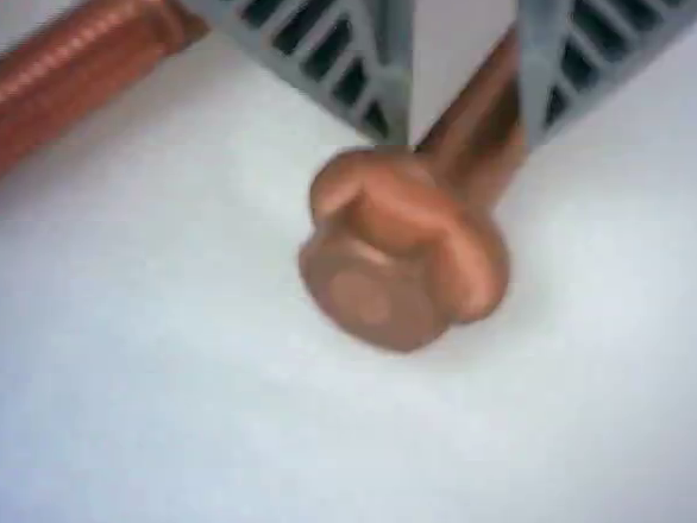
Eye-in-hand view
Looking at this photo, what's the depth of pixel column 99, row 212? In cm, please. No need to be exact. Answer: 12 cm
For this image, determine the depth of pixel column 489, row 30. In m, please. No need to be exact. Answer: 0.11 m
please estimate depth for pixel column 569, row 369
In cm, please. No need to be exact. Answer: 14 cm
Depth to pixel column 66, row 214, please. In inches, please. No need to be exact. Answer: 5 in
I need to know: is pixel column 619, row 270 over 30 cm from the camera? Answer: No
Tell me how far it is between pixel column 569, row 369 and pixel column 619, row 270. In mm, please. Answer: 28 mm
